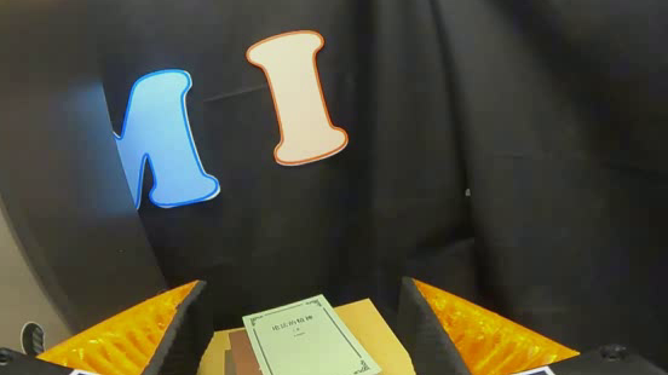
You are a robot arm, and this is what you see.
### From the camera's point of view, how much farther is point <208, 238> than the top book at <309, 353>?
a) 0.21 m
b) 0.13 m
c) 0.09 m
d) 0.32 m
c

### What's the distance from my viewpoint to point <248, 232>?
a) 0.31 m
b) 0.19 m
a

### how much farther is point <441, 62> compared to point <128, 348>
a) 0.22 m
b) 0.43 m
a

